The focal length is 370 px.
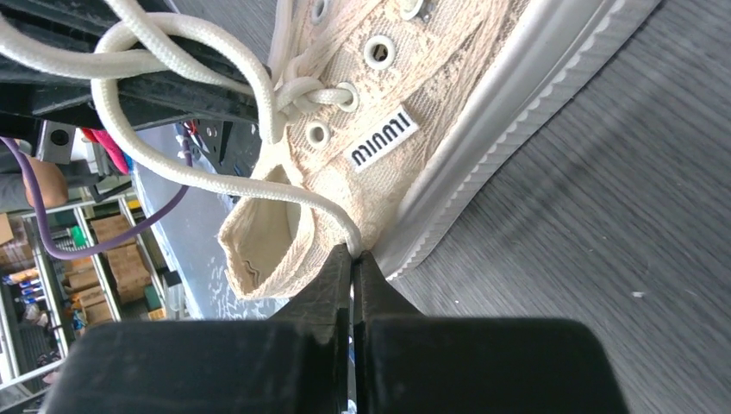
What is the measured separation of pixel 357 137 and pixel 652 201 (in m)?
0.090

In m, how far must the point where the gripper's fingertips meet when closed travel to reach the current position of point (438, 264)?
0.056

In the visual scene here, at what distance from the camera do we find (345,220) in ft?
0.396

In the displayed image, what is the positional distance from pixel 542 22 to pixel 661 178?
60 millimetres

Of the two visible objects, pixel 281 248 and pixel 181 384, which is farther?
pixel 281 248

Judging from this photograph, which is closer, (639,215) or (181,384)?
(181,384)

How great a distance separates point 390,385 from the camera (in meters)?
0.032

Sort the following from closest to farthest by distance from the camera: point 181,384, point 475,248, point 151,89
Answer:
point 181,384, point 151,89, point 475,248

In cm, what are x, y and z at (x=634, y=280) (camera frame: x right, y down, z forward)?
(8.9, 2.2, 11.9)

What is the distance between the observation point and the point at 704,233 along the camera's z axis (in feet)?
0.337

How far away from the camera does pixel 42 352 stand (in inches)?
112.57

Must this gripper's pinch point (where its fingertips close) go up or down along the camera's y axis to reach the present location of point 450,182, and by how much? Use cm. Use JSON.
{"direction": "up", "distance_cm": 2.8}

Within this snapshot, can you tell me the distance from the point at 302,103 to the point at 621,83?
0.309ft

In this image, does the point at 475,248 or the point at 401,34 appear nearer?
the point at 401,34

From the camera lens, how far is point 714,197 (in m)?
0.099

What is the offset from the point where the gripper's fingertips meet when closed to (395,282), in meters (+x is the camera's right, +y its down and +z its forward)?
(0.023, 0.023, 0.066)

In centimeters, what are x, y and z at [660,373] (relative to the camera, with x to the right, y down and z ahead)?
(9.8, 5.3, 12.1)

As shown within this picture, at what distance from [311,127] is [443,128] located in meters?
0.042

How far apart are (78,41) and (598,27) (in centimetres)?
12.5

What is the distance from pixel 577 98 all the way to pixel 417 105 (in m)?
0.056

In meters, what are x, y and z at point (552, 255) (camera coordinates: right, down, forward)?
(0.072, 0.016, 0.139)

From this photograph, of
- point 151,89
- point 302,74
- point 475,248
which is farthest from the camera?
point 475,248

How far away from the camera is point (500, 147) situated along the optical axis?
12.3cm

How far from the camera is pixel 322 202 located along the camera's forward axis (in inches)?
4.48

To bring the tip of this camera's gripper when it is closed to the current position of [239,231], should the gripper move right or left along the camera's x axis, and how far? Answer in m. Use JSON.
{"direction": "left", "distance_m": 0.051}

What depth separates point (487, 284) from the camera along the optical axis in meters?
0.165

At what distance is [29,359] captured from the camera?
281.0 cm
